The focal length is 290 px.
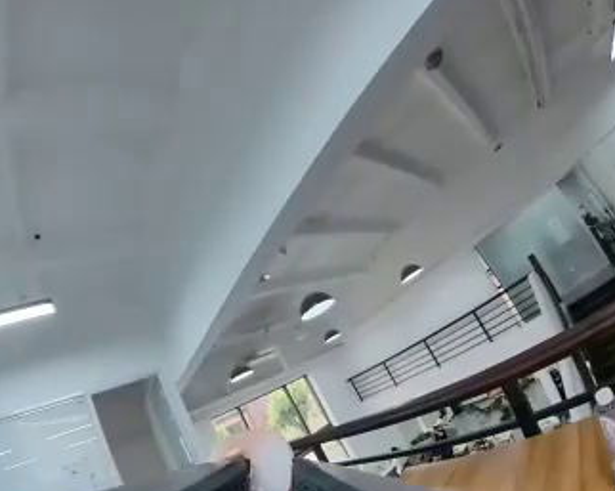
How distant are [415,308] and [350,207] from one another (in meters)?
2.98

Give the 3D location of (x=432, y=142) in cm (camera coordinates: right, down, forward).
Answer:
(178.6, -153.4, 419.3)

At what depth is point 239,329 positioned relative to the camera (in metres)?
5.27

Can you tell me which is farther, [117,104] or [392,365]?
[392,365]

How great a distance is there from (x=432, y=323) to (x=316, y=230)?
3.47 metres

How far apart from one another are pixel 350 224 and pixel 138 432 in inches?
195.22

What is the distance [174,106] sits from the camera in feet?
6.47

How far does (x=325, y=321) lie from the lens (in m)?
6.57

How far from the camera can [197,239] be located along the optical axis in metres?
1.96

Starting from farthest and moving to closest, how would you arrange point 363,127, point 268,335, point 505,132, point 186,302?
1. point 268,335
2. point 505,132
3. point 186,302
4. point 363,127

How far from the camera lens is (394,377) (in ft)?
20.18

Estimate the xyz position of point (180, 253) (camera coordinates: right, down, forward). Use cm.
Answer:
(-100.7, 2.8, 220.9)

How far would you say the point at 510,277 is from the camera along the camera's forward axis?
5.24 m

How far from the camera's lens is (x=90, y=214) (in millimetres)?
2138

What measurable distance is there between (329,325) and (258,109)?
19.237ft

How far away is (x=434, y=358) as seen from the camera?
549.0 cm

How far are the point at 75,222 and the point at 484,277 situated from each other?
6192mm

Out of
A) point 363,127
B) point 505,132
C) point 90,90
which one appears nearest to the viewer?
point 363,127

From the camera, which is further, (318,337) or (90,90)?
(318,337)

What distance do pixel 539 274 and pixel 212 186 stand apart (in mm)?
5237

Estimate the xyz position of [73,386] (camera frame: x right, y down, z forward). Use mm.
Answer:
(-2231, 1213, 1992)

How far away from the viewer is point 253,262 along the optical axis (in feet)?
5.07

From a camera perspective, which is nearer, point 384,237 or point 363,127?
point 363,127
